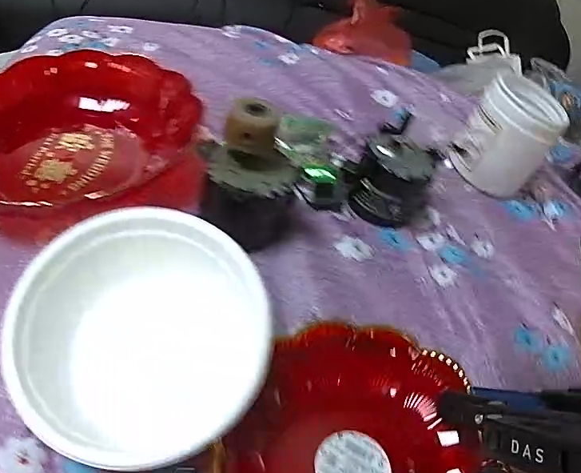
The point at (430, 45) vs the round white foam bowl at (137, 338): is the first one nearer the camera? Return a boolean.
False
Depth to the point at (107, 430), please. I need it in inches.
8.3 inches.
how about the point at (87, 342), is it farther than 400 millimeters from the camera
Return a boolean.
False
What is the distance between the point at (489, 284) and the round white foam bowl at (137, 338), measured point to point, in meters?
Estimated: 0.270 meters.
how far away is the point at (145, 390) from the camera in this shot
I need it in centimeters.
The depth is 23.4 centimeters.
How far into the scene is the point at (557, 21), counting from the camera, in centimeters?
The camera is 132.9 centimeters from the point at (557, 21).
